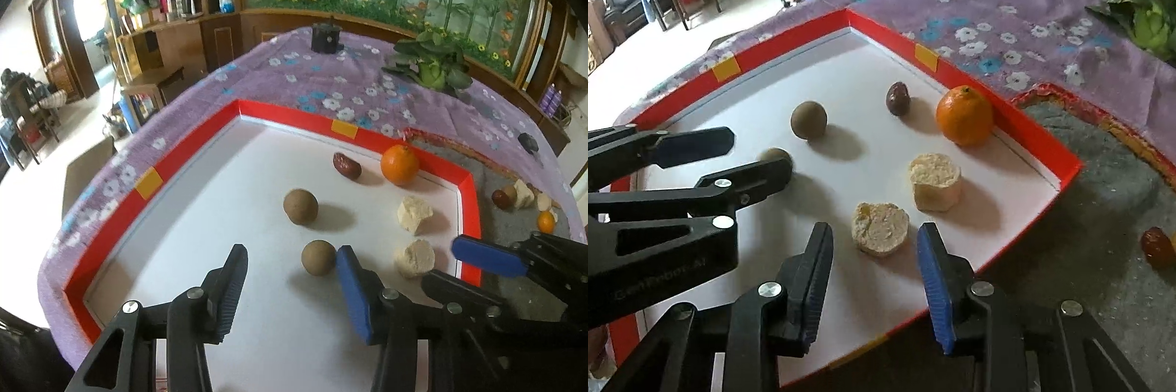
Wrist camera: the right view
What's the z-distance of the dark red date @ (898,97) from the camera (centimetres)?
That's 19.3 centimetres.
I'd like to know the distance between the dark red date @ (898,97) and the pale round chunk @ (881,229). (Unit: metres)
My estimate is 0.092 metres.
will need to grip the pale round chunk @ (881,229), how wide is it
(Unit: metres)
The pale round chunk @ (881,229): about 0.027 metres.
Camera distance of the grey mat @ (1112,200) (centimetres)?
That's 13.7 centimetres.
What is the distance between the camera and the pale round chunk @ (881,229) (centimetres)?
Approximately 13.6 centimetres.
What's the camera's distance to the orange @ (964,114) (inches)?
About 6.3 inches from the camera.
